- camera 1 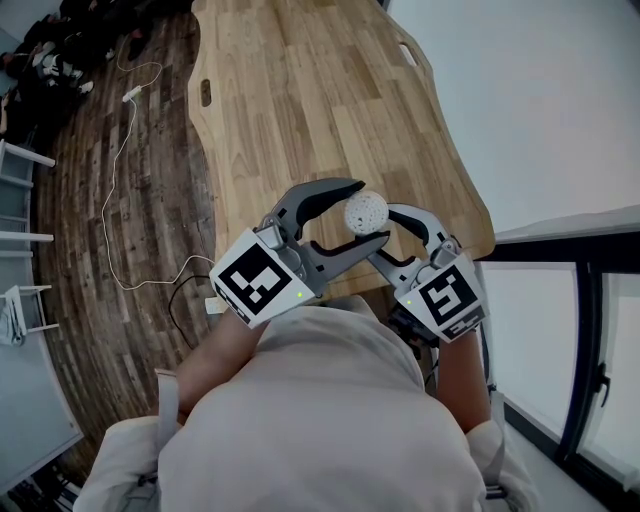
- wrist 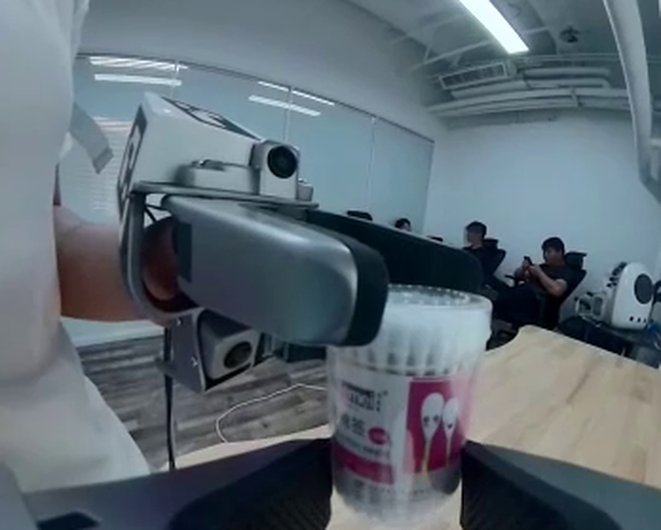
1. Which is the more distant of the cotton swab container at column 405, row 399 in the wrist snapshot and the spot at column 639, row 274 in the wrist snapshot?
the spot at column 639, row 274 in the wrist snapshot
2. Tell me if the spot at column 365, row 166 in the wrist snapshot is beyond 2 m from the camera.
yes
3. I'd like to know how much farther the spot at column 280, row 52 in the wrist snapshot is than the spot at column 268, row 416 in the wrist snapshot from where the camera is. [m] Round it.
1.1 m
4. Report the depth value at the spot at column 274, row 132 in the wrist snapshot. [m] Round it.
2.8 m
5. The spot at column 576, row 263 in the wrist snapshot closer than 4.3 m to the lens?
yes
